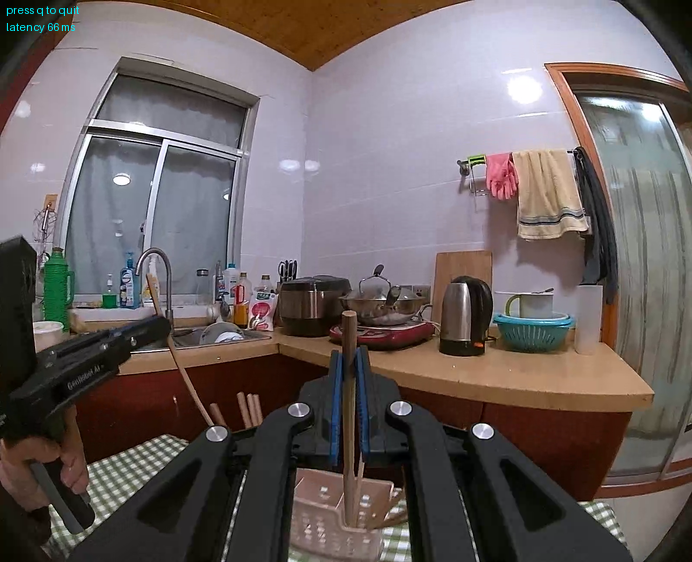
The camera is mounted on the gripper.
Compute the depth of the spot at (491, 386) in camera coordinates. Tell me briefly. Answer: About 464 millimeters.
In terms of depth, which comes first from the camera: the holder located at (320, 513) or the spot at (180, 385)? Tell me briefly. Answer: Going with the holder located at (320, 513).
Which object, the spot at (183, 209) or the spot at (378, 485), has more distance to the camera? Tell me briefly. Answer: That would be the spot at (183, 209).
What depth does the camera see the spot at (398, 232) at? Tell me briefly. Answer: About 1269 millimeters from the camera.
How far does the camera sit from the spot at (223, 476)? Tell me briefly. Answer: Roughly 53 millimeters from the viewpoint.
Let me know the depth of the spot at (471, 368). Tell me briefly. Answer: 596 millimeters or so.
